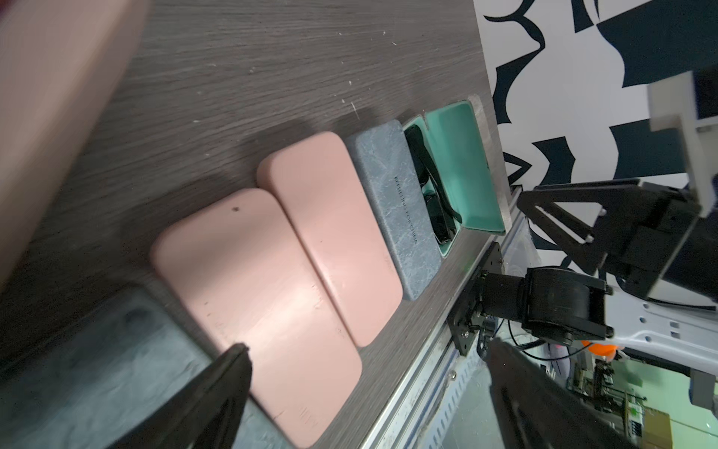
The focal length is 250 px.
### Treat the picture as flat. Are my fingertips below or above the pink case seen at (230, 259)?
below

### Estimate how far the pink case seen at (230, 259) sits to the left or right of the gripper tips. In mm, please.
left 74 mm

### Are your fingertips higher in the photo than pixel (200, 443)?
yes

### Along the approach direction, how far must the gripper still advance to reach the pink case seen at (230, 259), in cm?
about 5.1 cm

